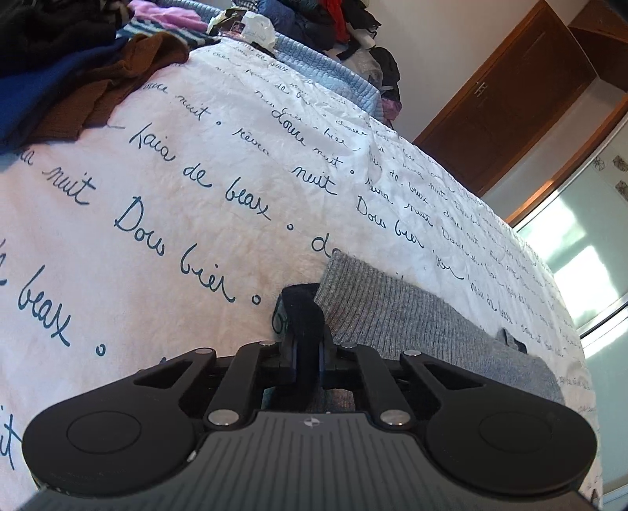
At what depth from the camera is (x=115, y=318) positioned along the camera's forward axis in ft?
0.358

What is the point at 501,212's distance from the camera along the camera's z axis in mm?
2168

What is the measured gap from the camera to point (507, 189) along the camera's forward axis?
215.9 cm

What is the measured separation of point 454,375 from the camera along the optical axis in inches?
3.00

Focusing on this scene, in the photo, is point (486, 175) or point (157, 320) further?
point (486, 175)

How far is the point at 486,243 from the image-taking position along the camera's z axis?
1.436 ft

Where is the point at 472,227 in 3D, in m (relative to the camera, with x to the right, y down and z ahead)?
(0.276, -0.062, 0.441)

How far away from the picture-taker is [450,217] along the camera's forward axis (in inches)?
15.37

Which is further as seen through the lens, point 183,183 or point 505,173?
point 505,173

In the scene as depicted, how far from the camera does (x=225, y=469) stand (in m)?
0.044

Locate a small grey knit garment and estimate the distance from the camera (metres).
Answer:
(412,314), 0.192 metres

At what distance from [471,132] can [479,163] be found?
33.2 centimetres

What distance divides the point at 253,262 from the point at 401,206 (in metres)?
0.205

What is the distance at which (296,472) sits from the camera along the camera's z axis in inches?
1.77

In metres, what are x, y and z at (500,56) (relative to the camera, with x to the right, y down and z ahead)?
(1.466, -1.592, 1.452)

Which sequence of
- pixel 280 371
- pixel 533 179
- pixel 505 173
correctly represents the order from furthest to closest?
pixel 505 173 → pixel 533 179 → pixel 280 371

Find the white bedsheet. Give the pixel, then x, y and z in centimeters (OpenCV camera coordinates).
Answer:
[176,219], at (-7.6, -2.5, 15.5)

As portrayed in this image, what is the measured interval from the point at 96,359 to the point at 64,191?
0.324 ft

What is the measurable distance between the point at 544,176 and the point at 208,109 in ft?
8.666
